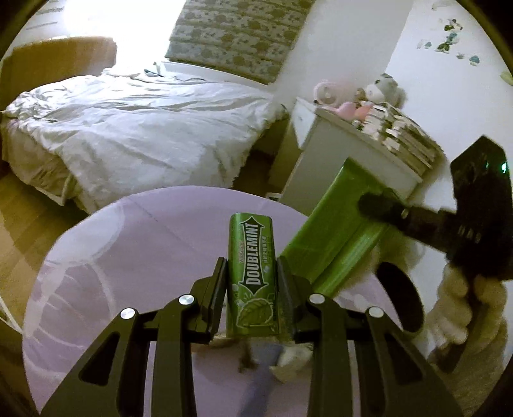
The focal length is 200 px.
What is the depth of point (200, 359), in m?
0.150
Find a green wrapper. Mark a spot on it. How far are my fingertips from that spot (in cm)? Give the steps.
Where the fingertips would meet: at (252, 266), depth ~ 13.1 cm
Green wrapper: at (252, 314), depth ~ 9.2 cm
Forward = object depth - fingertip depth = 9.2 - 13.1 = -3.9 cm
Right of the fingertips ~ 0.0 cm
Down from the fingertips ~ 1.6 cm
Straight-line distance = sqrt(forward**2 + right**2 + down**2) = sqrt((-3.9)**2 + 0.0**2 + 1.6**2) = 4.2 cm
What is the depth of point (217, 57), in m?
1.442
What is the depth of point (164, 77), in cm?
153.5
